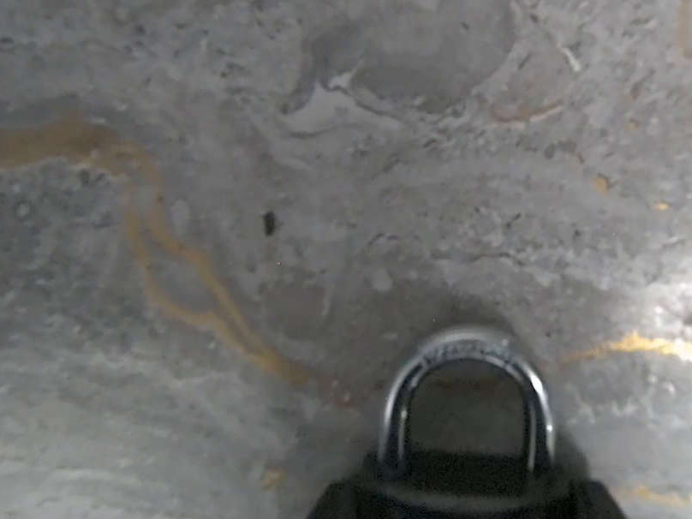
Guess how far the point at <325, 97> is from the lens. roughly 0.087 meters
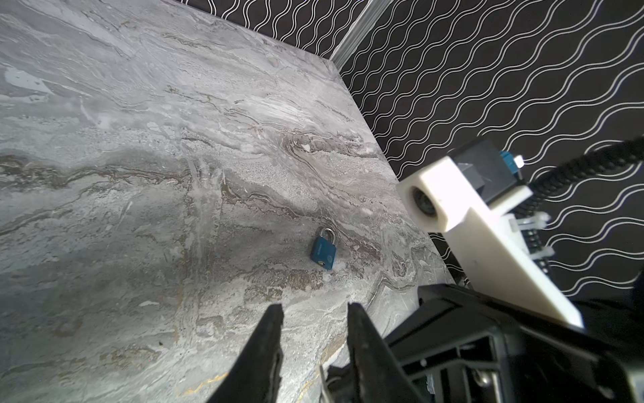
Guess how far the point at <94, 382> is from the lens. roughly 0.172 meters
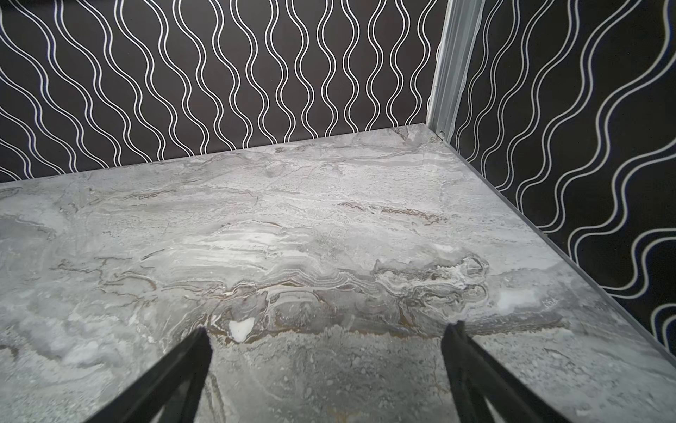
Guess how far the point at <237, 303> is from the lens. roughly 0.212 meters
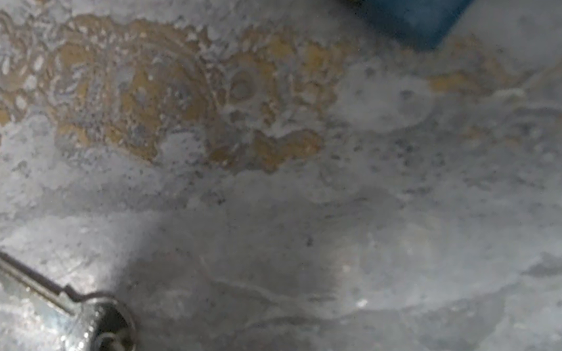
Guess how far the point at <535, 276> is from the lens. roughly 0.106 meters
